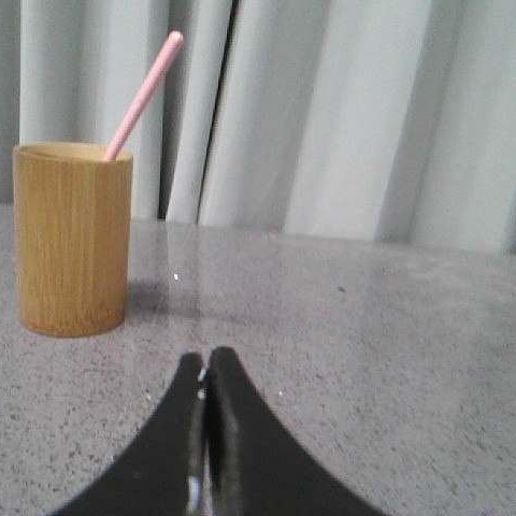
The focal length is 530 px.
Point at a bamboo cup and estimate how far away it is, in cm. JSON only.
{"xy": [72, 196], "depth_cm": 33.9}
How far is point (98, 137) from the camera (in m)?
0.696
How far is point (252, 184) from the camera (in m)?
0.703
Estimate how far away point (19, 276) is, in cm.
37.6
